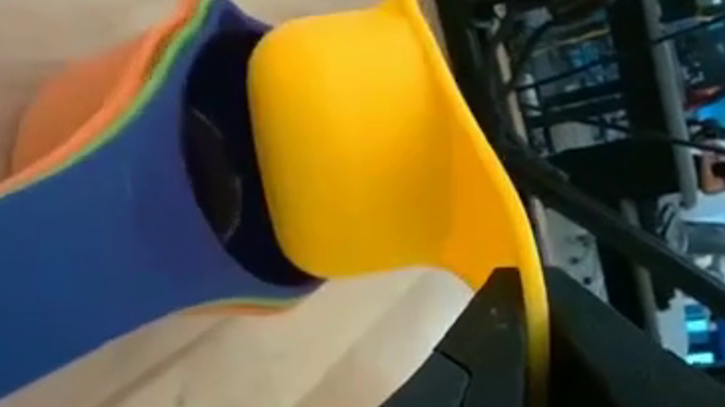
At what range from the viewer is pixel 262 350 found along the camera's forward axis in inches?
10.29

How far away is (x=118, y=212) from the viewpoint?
0.14 meters

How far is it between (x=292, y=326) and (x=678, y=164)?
0.69m

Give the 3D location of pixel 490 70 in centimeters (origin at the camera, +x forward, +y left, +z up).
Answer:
(50.3, -10.2, 10.5)

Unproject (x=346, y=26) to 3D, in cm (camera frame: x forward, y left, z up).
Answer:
(15.6, 0.3, 4.2)

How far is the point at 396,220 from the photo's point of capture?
15.0cm

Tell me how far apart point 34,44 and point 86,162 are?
8.2 centimetres

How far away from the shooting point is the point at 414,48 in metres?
0.15

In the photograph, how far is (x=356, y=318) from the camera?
0.33m

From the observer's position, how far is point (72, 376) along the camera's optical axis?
191 mm

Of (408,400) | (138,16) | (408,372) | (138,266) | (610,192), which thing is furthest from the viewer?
(610,192)

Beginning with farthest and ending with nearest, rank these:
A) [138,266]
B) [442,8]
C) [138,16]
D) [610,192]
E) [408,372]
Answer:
[610,192], [442,8], [408,372], [138,16], [138,266]

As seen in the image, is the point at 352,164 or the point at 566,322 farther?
the point at 352,164

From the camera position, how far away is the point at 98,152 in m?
0.14

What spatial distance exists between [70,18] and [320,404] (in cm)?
17.8

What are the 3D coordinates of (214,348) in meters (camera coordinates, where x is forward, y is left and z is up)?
(0.239, 0.051, -0.051)

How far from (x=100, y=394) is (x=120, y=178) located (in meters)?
0.09

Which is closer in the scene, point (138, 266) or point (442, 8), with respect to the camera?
point (138, 266)

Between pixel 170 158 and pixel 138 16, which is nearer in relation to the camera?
pixel 170 158

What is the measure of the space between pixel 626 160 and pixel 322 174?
77.9 cm

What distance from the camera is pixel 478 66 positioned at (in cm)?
49.7

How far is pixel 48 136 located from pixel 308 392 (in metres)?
0.15

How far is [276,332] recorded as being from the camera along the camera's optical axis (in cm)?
27.1
